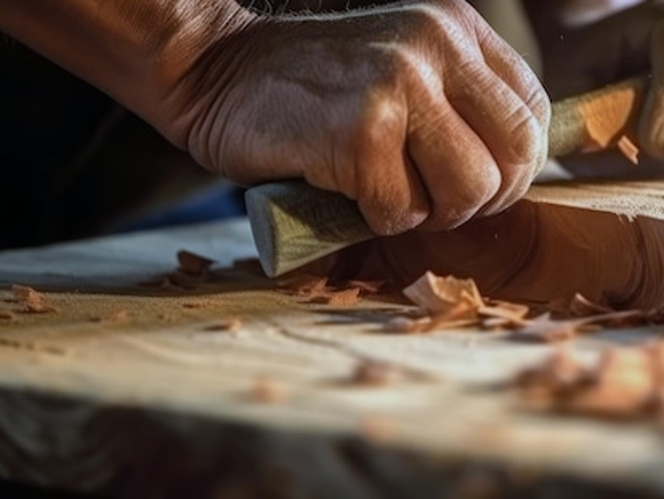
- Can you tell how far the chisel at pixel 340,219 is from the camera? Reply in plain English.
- The distance between the lens and the chisel at pixel 340,219 is 620 millimeters.
